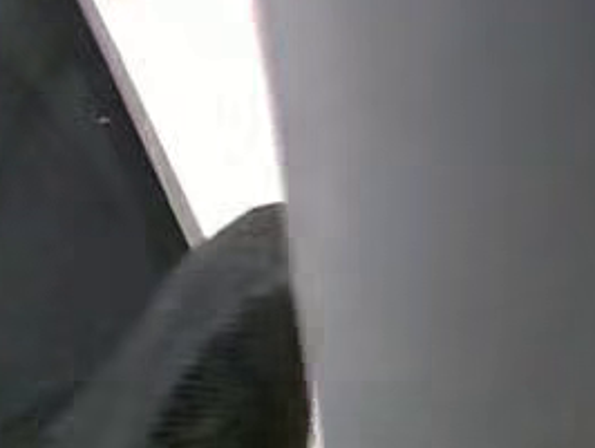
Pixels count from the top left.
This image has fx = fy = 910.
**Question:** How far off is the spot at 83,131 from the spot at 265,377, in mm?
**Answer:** 273 mm.

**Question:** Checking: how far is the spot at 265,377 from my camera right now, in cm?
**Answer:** 7.5 cm.

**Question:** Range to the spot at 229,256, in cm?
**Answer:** 8.1 cm.

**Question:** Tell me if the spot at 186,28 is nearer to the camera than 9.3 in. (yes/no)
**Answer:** No.

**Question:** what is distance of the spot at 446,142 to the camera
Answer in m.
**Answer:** 0.050 m.

